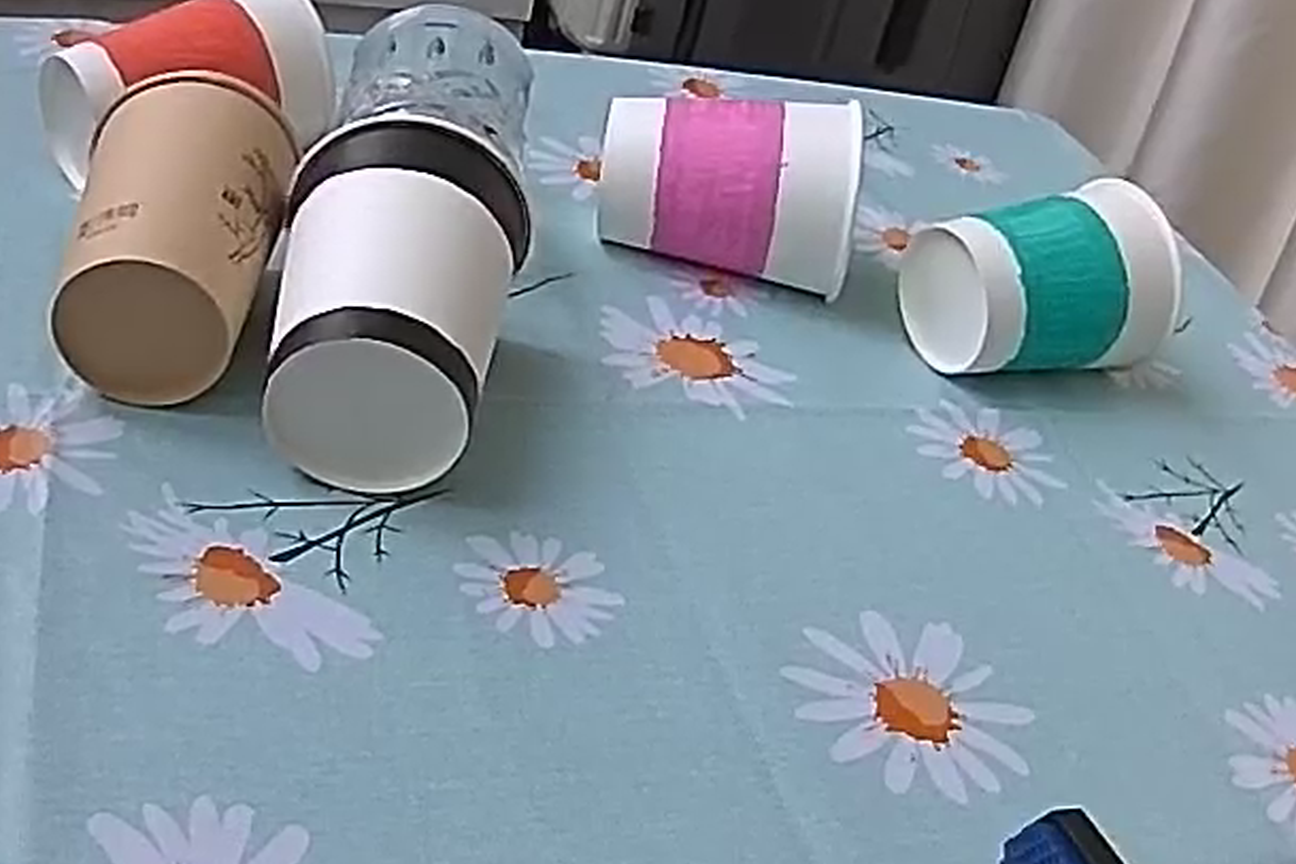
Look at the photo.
What width must the gripper clear to close on the brown paper cup near (184, 201)? Roughly is fine.
5 centimetres.

Could you figure out which of the green-sleeved cup near (1045, 279) and the brown paper cup near (184, 201) is farther away?
The green-sleeved cup.

